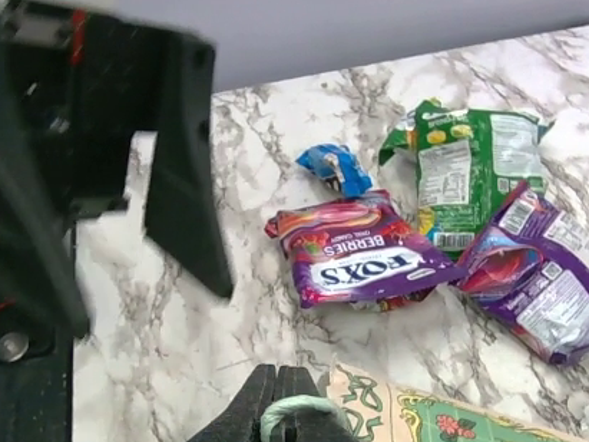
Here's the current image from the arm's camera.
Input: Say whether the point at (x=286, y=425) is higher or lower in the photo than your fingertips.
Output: The point at (x=286, y=425) is lower in the photo.
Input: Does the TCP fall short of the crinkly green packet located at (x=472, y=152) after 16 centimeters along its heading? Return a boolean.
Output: true
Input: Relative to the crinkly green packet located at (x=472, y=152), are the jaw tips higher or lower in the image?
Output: In the image, the jaw tips appear lower than the crinkly green packet located at (x=472, y=152).
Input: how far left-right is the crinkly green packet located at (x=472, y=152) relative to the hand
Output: My estimate is 16.1 centimeters right.
